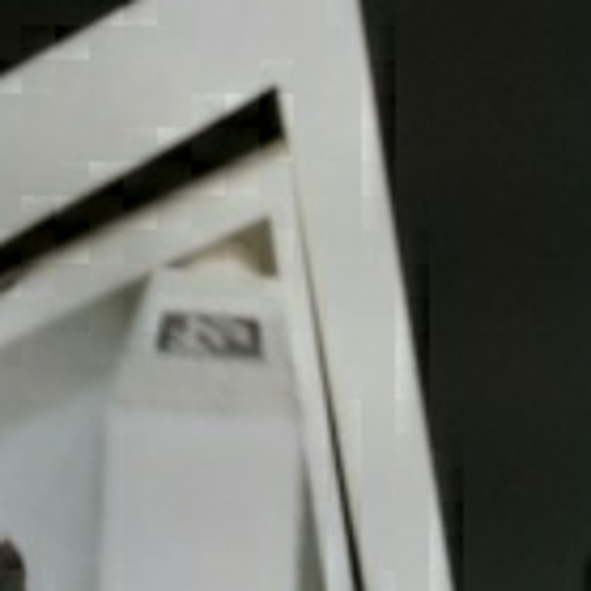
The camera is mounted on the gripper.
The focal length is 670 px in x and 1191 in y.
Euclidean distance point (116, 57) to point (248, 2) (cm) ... 3
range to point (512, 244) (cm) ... 19
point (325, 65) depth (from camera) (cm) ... 15
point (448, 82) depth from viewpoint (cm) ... 18
